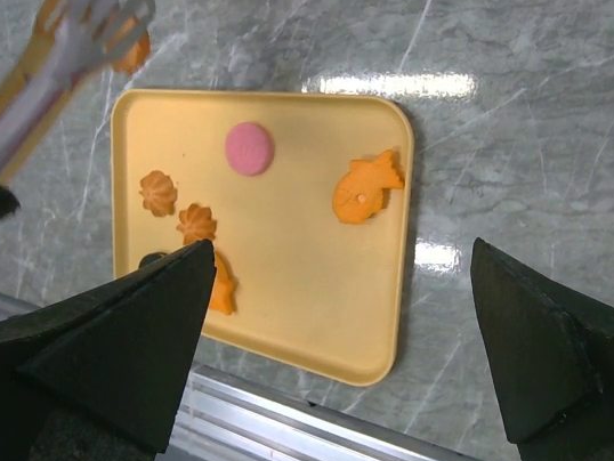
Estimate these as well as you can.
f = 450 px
### how far is the yellow tray at (x=320, y=280) off the gripper centerline, left or right?
left: 2.4 centimetres

### How much further along its pointing direction must the tool tip go to reach the level of the orange fish cookie at (x=358, y=199)?
12.6 centimetres

### Along the line the hand is pointing, how far ahead of the fingertips does the yellow tray at (x=320, y=280) lie?
9.9 centimetres

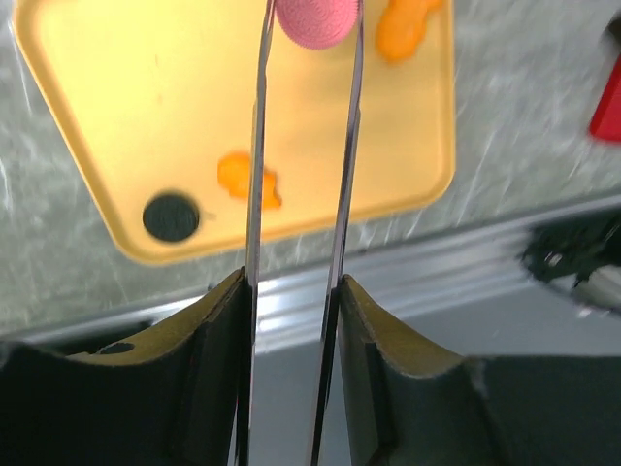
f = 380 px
### how far is the yellow tray at (x=146, y=82) off the gripper centerline, left or right?
left: 12.0 centimetres

### How much further along its pointing direction must the tool tip go to reach the level of the orange fish cookie at (x=234, y=165)?
15.9 centimetres

### Along the line the hand is pointing, how far ahead of the fingertips does the yellow tray at (x=146, y=82) lie?
18.8 centimetres

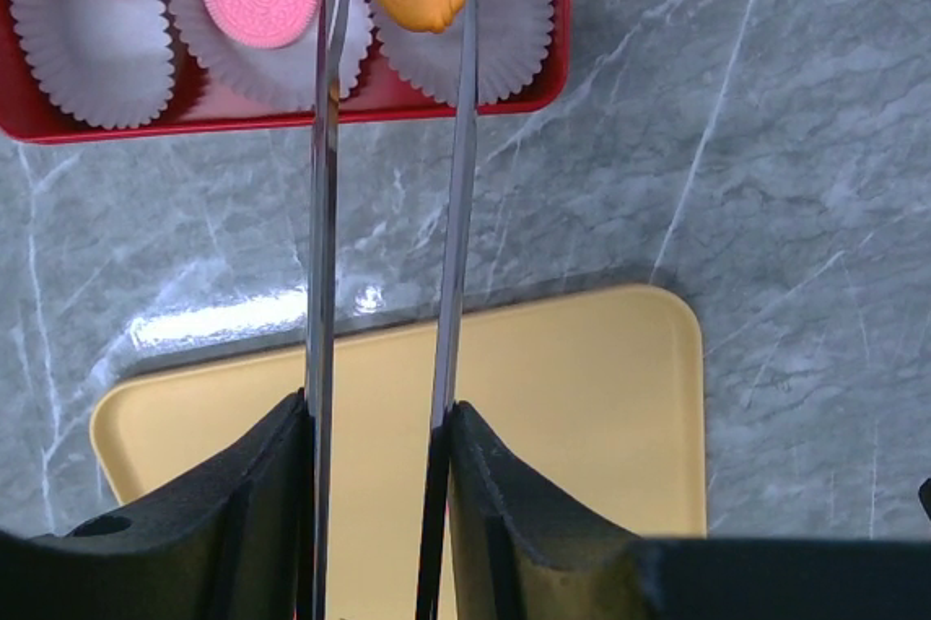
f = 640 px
### how far is the yellow tray at (x=585, y=381) off the gripper centerline, left or right?
right: 9.4 centimetres

### How much further along its pointing direction must the tool tip go to reach the level of the red box at (x=25, y=113)?
12.8 centimetres

### Along the line the hand is pointing, how far ahead of the fingertips does the yellow tray at (x=585, y=381) lie?
10.6 centimetres

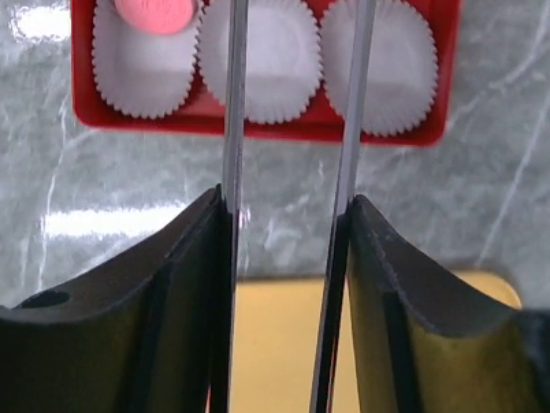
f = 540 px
### how far is the pink cookie at (x=155, y=0) off the gripper centerline, left or right?
left: 8.4 centimetres

### How much further along its pointing direction must the tool tip go to reach the level of the pink cookie at (x=155, y=0)?
17.1 centimetres

